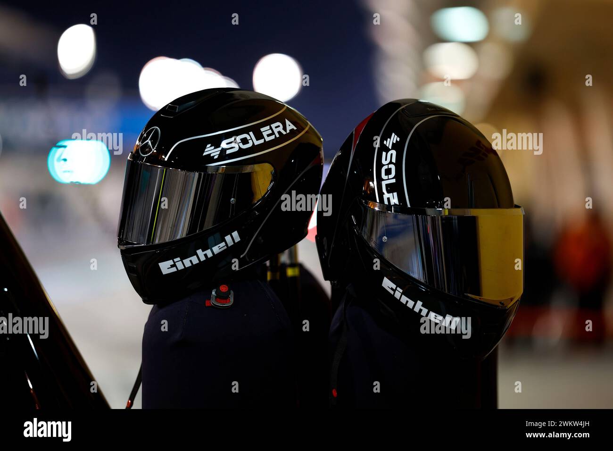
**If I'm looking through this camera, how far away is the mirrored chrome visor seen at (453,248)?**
Approx. 81.5cm

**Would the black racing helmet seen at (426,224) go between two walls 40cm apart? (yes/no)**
Yes

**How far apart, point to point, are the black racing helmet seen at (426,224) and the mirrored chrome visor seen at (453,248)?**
Approx. 4.1cm

